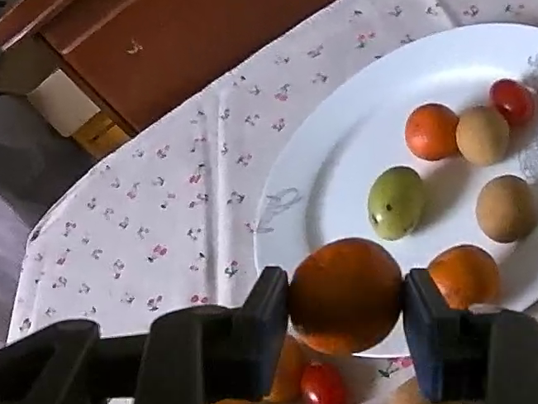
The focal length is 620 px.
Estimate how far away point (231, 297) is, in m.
0.34
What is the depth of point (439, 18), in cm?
40.8
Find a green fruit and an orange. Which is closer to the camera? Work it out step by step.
Green fruit: at (394, 203), depth: about 28.6 cm
Orange: at (347, 295), depth: about 13.5 cm
Compare the depths: 13.5 < 28.6
Closer to the camera: orange
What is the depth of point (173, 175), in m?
0.46
